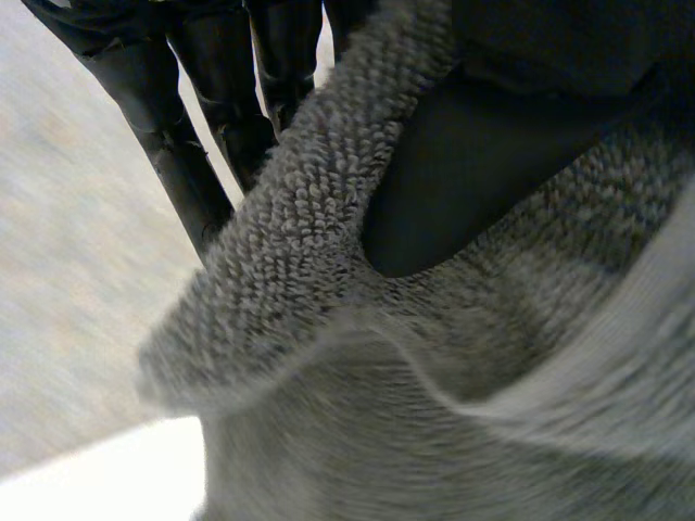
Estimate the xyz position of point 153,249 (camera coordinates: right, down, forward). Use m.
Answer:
(-0.263, -0.020, 0.574)

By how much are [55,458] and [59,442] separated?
0.020 meters

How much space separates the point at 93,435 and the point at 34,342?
14.0 cm

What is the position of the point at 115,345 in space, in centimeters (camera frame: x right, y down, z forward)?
(-30.6, 10.7, 55.6)

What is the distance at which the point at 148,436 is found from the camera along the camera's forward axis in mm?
549

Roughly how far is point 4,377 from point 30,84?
0.365 m

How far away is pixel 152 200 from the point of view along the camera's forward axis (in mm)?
574

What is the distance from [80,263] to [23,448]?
0.236 meters

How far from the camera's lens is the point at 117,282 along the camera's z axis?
1.832 feet

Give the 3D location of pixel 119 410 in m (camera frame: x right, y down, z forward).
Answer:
(-0.300, 0.193, 0.555)

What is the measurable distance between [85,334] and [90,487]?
184 mm

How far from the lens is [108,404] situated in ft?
1.807

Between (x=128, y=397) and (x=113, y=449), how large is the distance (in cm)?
6.5

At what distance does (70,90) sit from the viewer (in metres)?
0.543

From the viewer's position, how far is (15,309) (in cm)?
52.1

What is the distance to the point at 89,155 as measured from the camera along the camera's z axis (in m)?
0.550

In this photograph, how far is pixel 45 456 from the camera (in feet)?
1.726

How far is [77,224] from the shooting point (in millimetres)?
544
